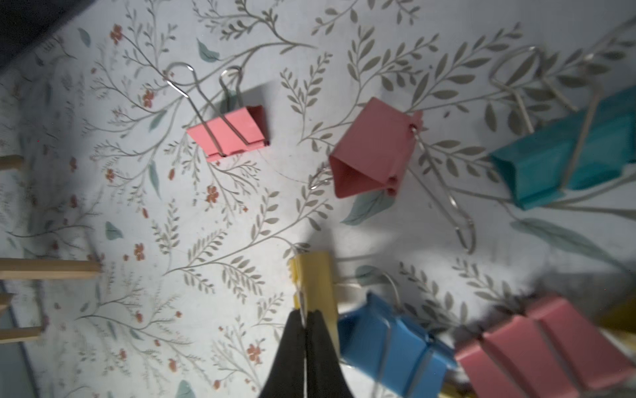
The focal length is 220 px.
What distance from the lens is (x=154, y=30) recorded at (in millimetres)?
188

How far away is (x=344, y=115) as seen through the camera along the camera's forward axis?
0.420 ft

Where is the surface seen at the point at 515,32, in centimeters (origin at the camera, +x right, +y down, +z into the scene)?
(9.0, -6.6, 9.6)

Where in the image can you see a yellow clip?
(313, 276)

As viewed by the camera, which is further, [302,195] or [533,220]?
[302,195]

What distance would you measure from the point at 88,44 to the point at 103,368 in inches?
12.79

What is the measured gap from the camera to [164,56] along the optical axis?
18.5 cm

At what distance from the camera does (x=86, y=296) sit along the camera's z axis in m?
0.255

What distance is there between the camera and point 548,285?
0.097m

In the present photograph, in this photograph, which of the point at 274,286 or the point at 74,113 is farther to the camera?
the point at 74,113

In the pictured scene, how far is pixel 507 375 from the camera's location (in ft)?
0.308

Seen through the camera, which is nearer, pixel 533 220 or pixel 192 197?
pixel 533 220

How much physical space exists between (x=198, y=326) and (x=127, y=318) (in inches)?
3.98

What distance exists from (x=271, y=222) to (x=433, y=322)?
0.106 meters

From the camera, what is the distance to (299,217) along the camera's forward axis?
0.143 meters

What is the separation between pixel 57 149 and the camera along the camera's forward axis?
0.875ft

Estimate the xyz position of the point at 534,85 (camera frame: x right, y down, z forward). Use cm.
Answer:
(9.7, -4.3, 9.5)

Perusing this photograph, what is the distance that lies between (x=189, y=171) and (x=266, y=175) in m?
0.073
